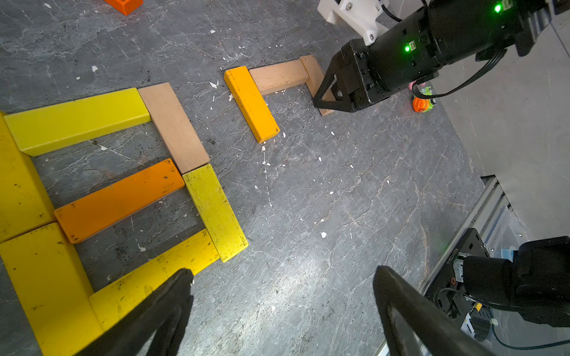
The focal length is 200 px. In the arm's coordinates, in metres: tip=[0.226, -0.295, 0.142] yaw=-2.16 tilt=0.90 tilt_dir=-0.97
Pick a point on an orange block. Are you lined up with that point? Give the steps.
Orange block: at (86, 217)
Spot straight below the gripper: (232, 263)
Offset right in the image ≈ -0.119 m
Offset up in the image ≈ 0.036 m
Image right, in the arm's axes = (cos(yaw), sin(yaw)) = (cos(-2.16), sin(-2.16)) = (-0.556, -0.831)
Image up, in the arm's axes = (-sin(yaw), cos(yaw)) = (0.831, -0.556)
Move = offset right × image right + offset up × image up = -0.119 × (-0.556, -0.831) + 0.036 × (0.831, -0.556) = (0.096, 0.079) m
Target = tip + move = (0.226, -0.295) + (0.096, 0.079) = (0.322, -0.216) m
Distance to move = √(0.096² + 0.079²) = 0.124 m
Lined up (within 0.02 m)? 0.124 ≥ 0.02, so no
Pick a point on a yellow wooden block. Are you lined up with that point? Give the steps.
Yellow wooden block: at (193, 255)
Spot straight below the gripper: (232, 263)
Offset right in the image ≈ -0.039 m
Offset up in the image ≈ 0.009 m
Image right, in the arm's axes = (cos(yaw), sin(yaw)) = (cos(-2.16), sin(-2.16)) = (-0.556, -0.831)
Image up, in the arm's axes = (-sin(yaw), cos(yaw)) = (0.831, -0.556)
Move = offset right × image right + offset up × image up = -0.039 × (-0.556, -0.831) + 0.009 × (0.831, -0.556) = (0.029, 0.027) m
Target = tip + move = (0.226, -0.295) + (0.029, 0.027) = (0.255, -0.268) m
Distance to move = √(0.029² + 0.027²) = 0.040 m
Lined up (within 0.02 m)? 0.040 ≥ 0.02, so no
